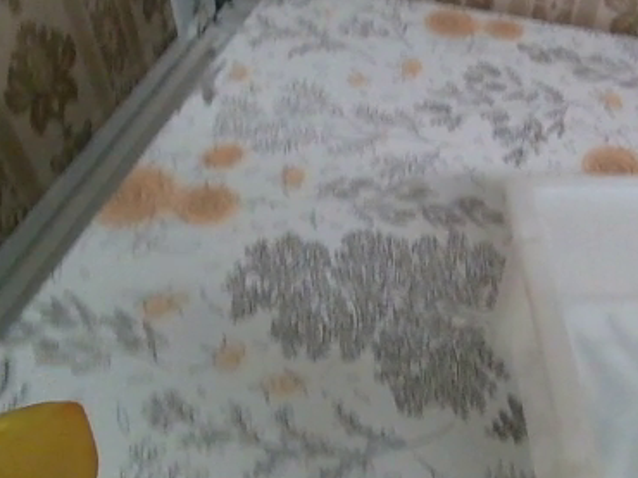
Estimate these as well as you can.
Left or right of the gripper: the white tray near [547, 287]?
right
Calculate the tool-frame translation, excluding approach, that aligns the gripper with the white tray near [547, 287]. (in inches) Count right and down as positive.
[1.8, 2.8]
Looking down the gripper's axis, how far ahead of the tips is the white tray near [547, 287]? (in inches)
5.4
